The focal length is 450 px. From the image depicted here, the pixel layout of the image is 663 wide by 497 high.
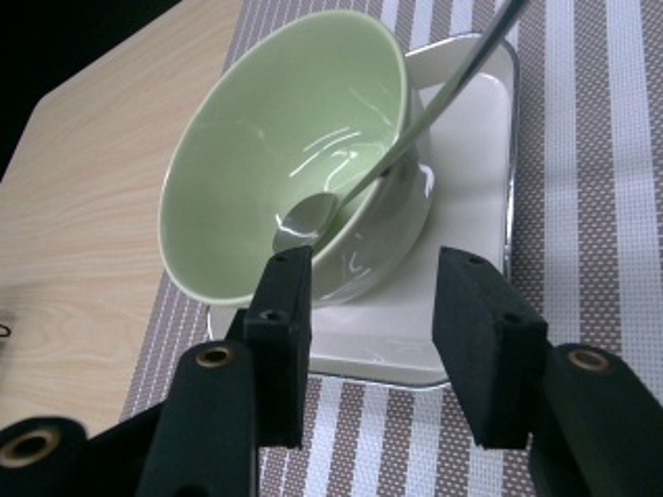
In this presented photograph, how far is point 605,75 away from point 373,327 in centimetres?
13.4

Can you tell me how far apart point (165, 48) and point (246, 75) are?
31.4 centimetres

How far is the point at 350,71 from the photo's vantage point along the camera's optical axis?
7.39 inches

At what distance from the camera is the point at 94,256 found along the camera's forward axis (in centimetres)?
38.4

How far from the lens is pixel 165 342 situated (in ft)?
0.920

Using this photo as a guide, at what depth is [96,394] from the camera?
0.306 meters

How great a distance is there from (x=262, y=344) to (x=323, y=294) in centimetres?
8.0

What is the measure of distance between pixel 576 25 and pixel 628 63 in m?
0.031

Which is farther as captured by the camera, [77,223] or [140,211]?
[77,223]

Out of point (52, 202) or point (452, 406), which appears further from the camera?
point (52, 202)

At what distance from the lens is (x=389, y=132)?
0.646 feet

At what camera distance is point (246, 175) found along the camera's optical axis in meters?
0.220

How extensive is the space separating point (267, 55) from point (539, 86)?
0.383 ft

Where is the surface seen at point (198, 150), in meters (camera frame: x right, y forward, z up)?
(-0.062, 0.210, 0.045)

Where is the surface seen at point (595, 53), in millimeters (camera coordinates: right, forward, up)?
(105, 178, 77)

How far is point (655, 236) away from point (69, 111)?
0.650 m

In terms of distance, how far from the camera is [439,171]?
0.651 ft

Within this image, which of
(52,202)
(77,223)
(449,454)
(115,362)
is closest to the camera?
(449,454)

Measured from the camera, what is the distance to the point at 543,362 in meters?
0.071

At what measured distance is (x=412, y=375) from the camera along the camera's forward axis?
17.1 centimetres

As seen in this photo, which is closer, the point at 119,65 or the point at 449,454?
the point at 449,454

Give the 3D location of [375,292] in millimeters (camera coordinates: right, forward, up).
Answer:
(19, 196, -19)

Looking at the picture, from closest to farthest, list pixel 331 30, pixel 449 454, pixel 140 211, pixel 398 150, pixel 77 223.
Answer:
pixel 398 150 < pixel 449 454 < pixel 331 30 < pixel 140 211 < pixel 77 223
